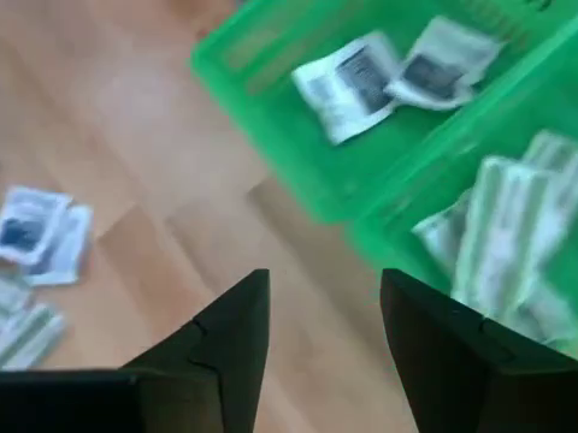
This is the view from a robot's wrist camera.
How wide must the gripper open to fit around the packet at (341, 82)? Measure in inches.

2.1

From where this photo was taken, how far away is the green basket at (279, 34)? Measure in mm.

212

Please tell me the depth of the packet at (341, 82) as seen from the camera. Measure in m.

0.223

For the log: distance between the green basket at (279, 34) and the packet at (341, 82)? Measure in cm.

4.3

